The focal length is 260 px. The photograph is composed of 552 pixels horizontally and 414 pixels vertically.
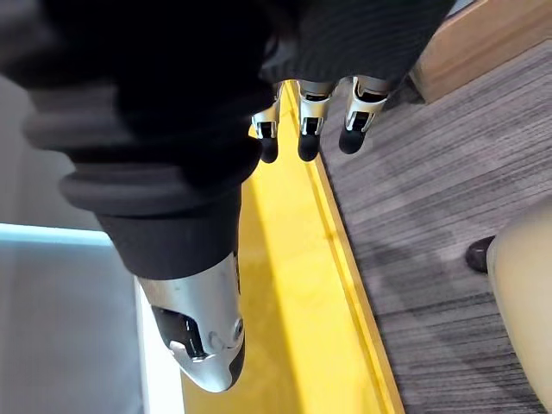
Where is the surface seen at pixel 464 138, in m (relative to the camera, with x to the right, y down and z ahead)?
(0.401, -0.159, 0.547)

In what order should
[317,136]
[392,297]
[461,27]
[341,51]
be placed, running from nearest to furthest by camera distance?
[341,51]
[317,136]
[461,27]
[392,297]

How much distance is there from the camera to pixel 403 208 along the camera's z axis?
0.594m

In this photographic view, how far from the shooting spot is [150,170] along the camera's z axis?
4.9cm

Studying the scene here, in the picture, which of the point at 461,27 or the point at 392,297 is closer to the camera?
the point at 461,27

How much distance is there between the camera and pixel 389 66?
7.3 cm

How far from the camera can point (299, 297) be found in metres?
0.472

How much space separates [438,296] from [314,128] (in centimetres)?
52.0

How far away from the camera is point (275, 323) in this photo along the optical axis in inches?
19.31

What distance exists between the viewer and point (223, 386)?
0.082 meters

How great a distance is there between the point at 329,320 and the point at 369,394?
114mm

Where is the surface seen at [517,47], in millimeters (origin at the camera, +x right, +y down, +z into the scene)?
(474, -321, 496)

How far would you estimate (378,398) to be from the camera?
0.384 meters

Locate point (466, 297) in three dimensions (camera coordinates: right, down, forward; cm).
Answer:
(37.6, 15.9, 50.7)

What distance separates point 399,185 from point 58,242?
968 millimetres

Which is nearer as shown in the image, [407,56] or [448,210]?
[407,56]

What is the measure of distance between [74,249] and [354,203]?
0.847 metres

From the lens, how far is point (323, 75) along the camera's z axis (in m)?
0.069

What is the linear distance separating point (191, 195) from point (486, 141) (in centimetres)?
66.6

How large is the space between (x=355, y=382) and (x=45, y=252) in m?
0.870

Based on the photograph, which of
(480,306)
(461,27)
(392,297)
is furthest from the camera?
(392,297)

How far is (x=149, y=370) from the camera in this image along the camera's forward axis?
2.642 ft

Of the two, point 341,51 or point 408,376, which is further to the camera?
point 408,376
